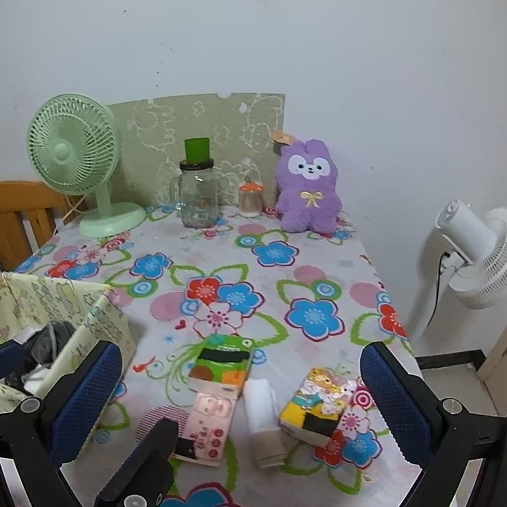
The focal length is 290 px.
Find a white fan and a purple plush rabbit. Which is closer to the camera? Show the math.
White fan: pixel (488, 262), depth ≈ 48.9 cm
Purple plush rabbit: pixel (308, 201), depth ≈ 56.1 cm
Depths: 48.9 < 56.1
Answer: white fan
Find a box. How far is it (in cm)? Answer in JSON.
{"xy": [220, 368], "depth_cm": 27.4}
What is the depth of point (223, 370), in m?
0.271
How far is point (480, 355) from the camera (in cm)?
96.8
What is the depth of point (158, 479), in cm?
6.9
